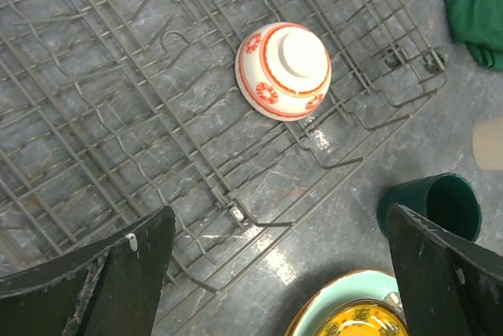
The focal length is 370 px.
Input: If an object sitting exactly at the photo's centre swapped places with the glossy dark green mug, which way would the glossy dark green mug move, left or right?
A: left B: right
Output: A
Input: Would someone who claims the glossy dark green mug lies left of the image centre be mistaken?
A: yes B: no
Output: A
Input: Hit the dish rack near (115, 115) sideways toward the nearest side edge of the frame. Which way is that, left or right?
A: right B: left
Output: B
